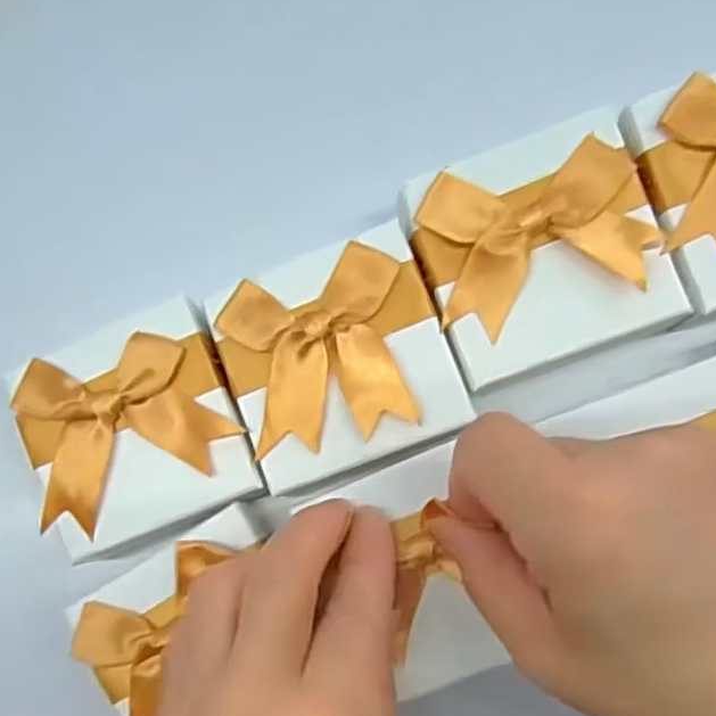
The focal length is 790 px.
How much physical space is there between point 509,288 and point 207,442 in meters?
0.106

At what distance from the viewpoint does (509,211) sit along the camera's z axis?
0.836 ft

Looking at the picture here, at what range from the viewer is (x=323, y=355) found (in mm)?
251

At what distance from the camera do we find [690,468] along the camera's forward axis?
0.186m

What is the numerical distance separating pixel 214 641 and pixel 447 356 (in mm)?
113

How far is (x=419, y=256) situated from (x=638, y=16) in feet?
0.378

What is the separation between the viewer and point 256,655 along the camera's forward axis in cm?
19.0

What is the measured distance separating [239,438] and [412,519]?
0.060m

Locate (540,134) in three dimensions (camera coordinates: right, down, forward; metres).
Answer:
(0.060, -0.073, 0.292)

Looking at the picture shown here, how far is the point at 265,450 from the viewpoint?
0.249 meters

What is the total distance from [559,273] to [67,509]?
172 mm

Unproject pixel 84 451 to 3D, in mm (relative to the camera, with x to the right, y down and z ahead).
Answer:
(-90, 32, 246)

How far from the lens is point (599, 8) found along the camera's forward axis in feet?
0.976

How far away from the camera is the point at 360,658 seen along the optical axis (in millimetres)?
196

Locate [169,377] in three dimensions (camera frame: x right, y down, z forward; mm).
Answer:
(-62, 8, 251)

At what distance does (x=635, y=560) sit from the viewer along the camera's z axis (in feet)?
0.570

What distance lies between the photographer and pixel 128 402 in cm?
24.9

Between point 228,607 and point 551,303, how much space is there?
0.134 m
